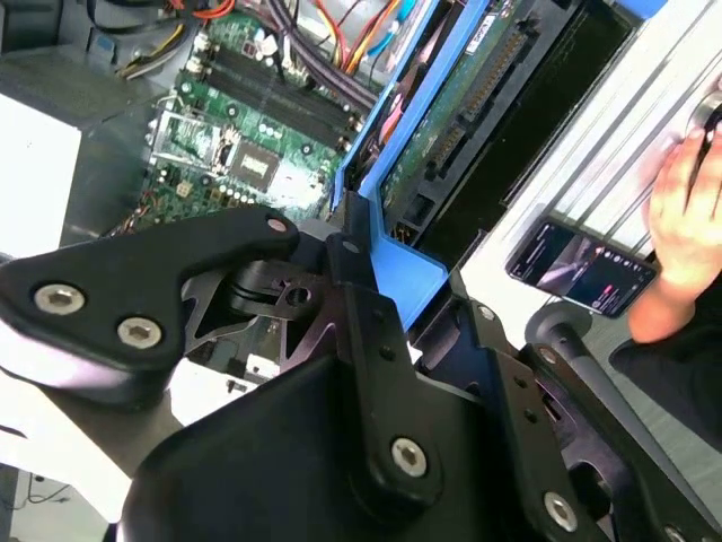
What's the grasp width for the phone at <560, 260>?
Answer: About 77 millimetres.
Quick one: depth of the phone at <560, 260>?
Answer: 490 millimetres from the camera.
